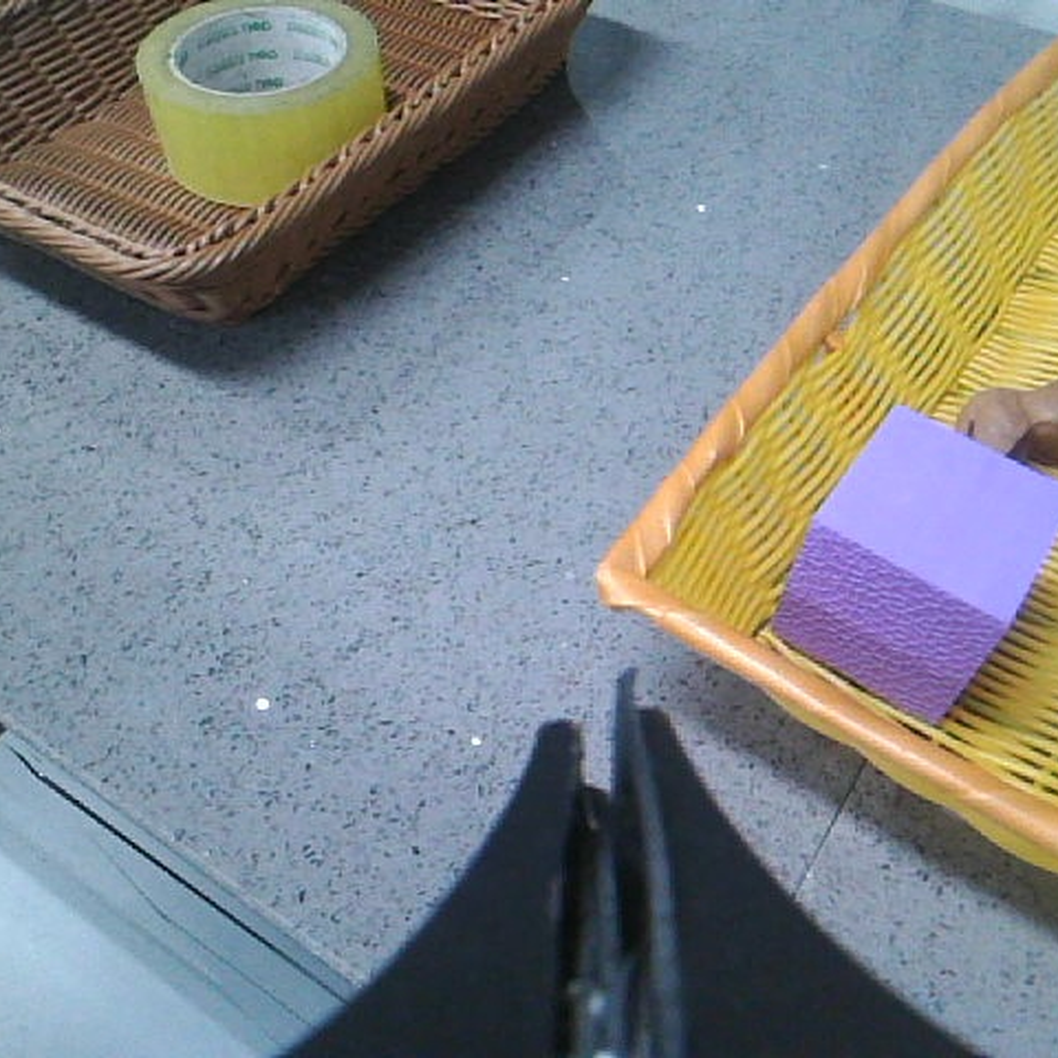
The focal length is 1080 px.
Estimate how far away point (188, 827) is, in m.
0.34
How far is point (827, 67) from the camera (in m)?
0.62
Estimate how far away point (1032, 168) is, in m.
0.47
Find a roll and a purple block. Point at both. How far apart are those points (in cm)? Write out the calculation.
Roll: pixel (281, 60), depth ≈ 54.8 cm
Purple block: pixel (929, 545), depth ≈ 30.6 cm
Offset in the image plane ≈ 34.2 cm
Depth offset = 54.8 - 30.6 = 24.2 cm
Straight-line distance = √(offset in the image plane² + depth offset²) = √(34.2² + 24.2²) = 41.9 cm
